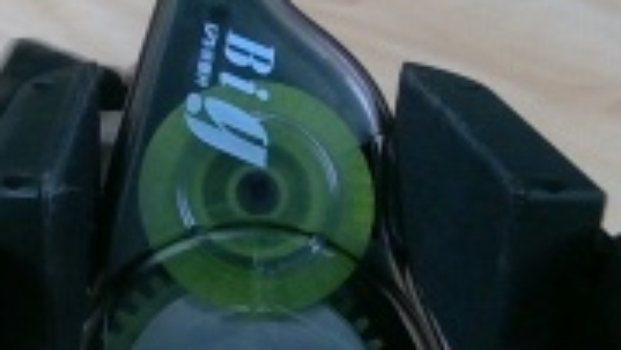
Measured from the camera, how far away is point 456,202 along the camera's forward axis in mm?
84

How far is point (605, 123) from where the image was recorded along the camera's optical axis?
0.963ft

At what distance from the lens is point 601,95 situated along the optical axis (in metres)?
0.300

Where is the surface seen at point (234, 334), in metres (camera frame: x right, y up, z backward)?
(-0.008, -0.016, -0.080)

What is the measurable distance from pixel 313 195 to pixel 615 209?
0.214m

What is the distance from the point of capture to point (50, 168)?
7.1 cm

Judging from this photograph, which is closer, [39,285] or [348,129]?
[39,285]

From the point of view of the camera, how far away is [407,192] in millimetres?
95

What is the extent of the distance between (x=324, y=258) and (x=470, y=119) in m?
0.022

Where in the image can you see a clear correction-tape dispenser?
(244, 199)

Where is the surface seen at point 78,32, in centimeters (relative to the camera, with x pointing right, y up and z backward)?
(-9.1, 5.5, -28.2)

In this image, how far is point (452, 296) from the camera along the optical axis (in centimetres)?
8.6

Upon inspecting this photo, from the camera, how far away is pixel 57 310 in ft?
0.234

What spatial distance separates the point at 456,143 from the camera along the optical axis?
8.4 centimetres

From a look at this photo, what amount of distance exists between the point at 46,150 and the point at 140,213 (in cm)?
1.3

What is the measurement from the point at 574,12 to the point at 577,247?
0.268 meters
